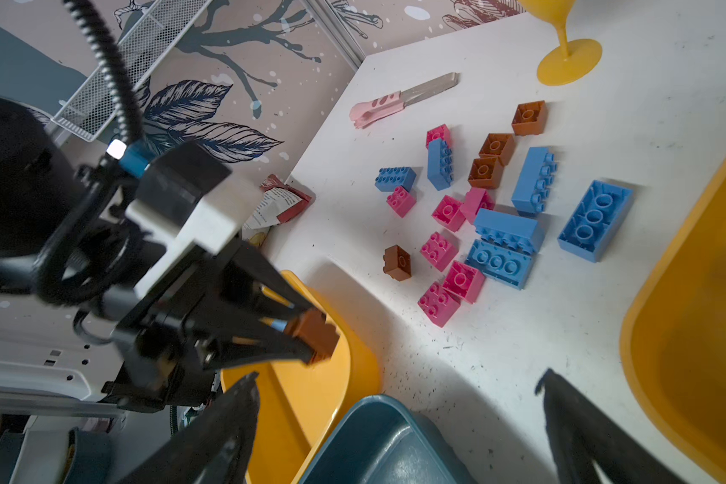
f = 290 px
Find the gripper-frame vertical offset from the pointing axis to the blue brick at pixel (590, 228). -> Down by 0.027 m
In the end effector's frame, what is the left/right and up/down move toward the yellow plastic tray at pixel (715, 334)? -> Right by 0.211 m; down by 0.059 m
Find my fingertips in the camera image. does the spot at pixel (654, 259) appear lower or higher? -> Higher
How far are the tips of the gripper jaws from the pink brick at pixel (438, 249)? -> 0.247 m
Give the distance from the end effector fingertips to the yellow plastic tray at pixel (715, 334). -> 0.232 m
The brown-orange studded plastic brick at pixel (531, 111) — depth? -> 0.347 m
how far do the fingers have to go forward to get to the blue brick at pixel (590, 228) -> 0.157 m
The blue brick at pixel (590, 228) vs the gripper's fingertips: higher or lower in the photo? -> Higher
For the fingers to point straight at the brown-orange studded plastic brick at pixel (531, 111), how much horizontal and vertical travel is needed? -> Right by 0.162 m; up by 0.046 m
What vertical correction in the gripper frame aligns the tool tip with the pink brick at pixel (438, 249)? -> Down by 0.089 m
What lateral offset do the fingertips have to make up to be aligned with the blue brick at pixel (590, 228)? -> Right by 0.167 m
